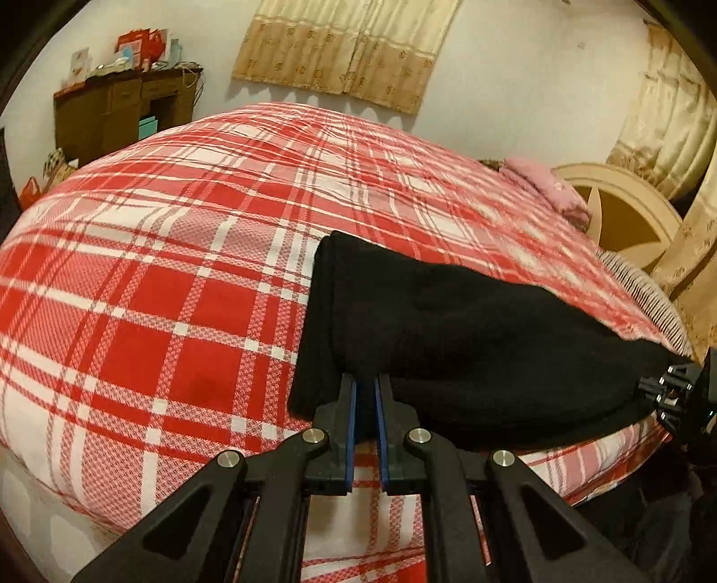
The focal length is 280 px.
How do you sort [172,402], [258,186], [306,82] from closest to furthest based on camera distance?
[172,402]
[258,186]
[306,82]

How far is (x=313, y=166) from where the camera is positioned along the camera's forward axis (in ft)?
1.154

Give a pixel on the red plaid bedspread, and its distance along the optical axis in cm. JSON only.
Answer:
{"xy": [179, 269], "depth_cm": 13.4}

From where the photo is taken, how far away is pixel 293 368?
0.432ft

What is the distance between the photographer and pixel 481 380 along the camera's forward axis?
151 millimetres

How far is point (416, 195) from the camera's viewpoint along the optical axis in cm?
40.8

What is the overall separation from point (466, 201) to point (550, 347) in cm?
41.1

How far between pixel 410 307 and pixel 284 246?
0.096 meters

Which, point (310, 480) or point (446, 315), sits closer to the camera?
point (310, 480)

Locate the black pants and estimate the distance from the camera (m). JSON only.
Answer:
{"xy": [470, 341], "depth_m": 0.163}

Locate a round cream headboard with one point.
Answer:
(627, 215)

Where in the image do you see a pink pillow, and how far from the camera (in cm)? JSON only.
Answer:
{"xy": [546, 189], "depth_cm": 115.0}

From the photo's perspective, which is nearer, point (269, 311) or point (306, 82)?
point (269, 311)

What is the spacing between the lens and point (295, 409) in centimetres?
11.9

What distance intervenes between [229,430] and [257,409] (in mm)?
16

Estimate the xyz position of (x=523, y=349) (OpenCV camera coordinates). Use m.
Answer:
(0.119, 0.030, 0.175)

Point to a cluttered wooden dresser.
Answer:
(121, 112)

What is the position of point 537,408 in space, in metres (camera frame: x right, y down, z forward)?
(0.118, 0.067, 0.148)

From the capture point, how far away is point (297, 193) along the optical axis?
0.263 metres

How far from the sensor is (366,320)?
15.7 cm

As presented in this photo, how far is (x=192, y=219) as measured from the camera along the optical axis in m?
0.158

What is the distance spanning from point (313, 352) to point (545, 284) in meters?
0.382
